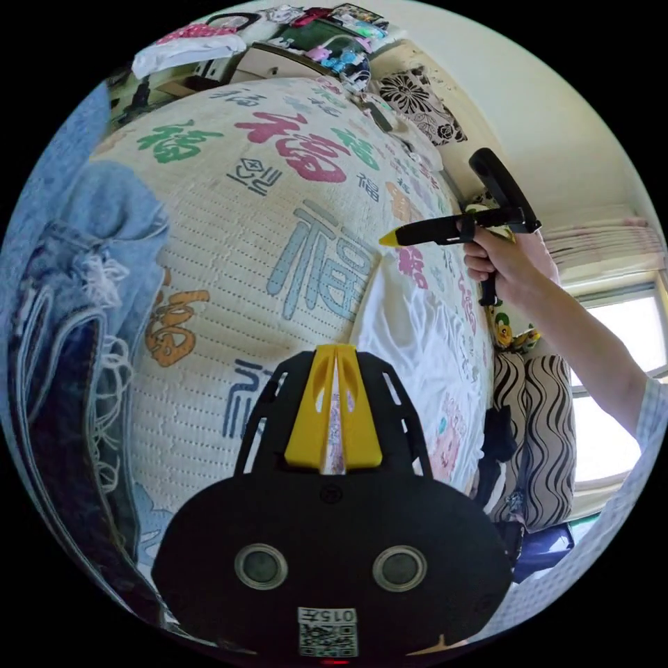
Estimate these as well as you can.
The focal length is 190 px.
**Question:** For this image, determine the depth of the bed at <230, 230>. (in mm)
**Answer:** 149 millimetres

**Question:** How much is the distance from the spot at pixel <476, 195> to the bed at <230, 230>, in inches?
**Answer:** 73.7 inches

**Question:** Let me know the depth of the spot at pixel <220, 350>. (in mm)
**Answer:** 136 millimetres

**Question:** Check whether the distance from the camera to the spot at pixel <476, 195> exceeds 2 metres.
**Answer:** no

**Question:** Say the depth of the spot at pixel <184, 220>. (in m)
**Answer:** 0.122 metres

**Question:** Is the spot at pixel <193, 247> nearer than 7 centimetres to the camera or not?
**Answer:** no

